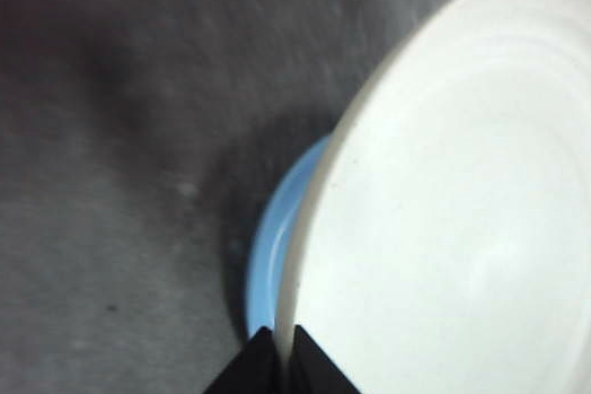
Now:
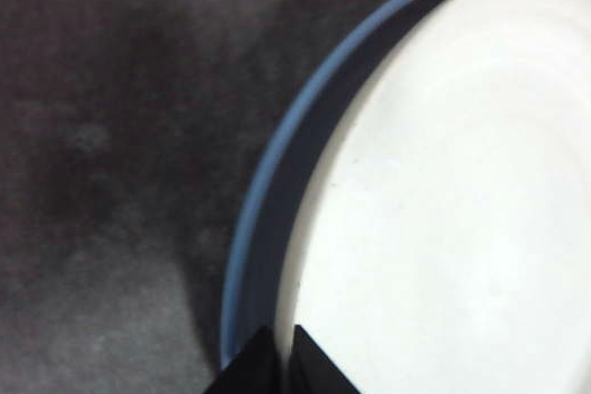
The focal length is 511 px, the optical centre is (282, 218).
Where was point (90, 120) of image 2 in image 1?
[188, 180]
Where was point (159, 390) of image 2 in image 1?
[206, 327]
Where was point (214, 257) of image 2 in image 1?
[237, 256]
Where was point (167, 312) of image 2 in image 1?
[213, 283]
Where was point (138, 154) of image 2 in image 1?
[206, 198]
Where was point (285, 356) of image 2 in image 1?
on the gripper
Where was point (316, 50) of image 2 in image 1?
[290, 154]
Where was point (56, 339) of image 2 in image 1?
[161, 289]
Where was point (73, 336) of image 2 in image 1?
[169, 289]
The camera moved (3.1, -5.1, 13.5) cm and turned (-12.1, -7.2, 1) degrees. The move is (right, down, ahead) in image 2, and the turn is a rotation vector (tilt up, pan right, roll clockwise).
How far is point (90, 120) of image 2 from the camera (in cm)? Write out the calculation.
In image 1: (188, 180)
Lens distortion: small
With the camera's turn undone = (188, 180) rotated by (12.1, 7.2, -1) degrees = (249, 71)
Shift in x = 249 - 90 = 159 px
Pixels from centre = 249 - 282 = -33 px
Depth = (focal length * move right - pixels from centre * move ahead) / shift = (511 * 3.1 - (-33) * 13.5) / 159 = (1584.1 - (-445.5)) / 159 = 2029.6 / 159 = 12.8 cm
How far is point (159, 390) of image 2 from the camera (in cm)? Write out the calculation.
In image 1: (206, 327)
Lens distortion: small
With the camera's turn undone = (206, 327) rotated by (12.1, 7.2, -1) degrees = (273, 218)
Shift in y = 218 - 390 = -172 px
Pixels from centre = 218 - 218 = 0 px
Depth = (focal length * move down - pixels from centre * move ahead) / shift = (511 * (-5.1) - 0 * 13.5) / (-172) = (-2606.1 - 0) / (-172) = -2606.1 / (-172) = 15.2 cm
